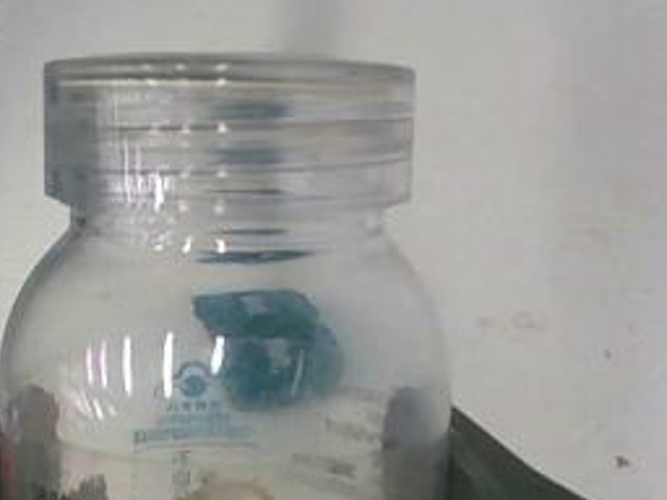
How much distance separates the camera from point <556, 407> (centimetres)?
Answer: 32.7 cm.
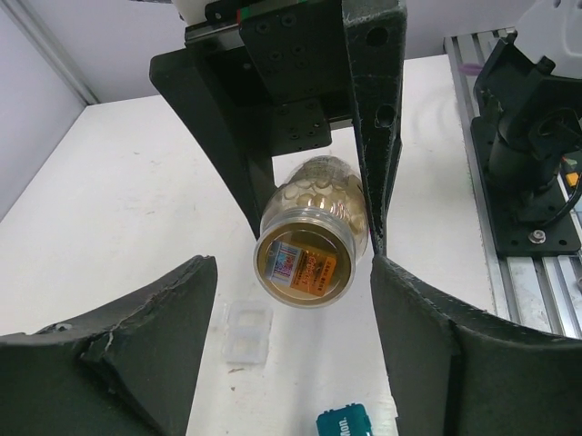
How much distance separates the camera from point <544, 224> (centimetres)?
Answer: 33.9 cm.
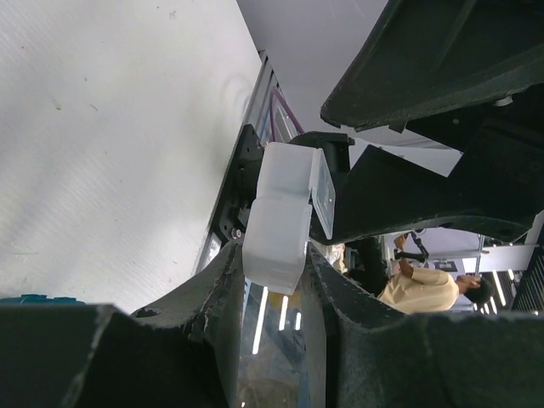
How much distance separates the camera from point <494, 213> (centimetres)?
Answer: 18.0 cm.
